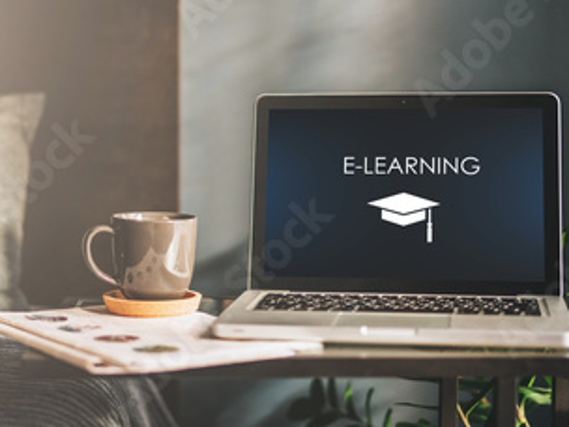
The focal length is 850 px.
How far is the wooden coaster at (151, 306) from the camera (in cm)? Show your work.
Opposite edges: (103, 303), (200, 303)
Physical size ≈ 11.9 cm
Apparent size = 200 - 103 = 97 px
Depth = focal length * physical size / apparent size = 850 * 11.9 / 97 = 104.3 cm
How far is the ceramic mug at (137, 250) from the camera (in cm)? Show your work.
Opposite edges: (82, 253), (195, 253)
Physical size ≈ 14.1 cm
Apparent size = 195 - 82 = 113 px
Depth = focal length * physical size / apparent size = 850 * 14.1 / 113 = 106.1 cm
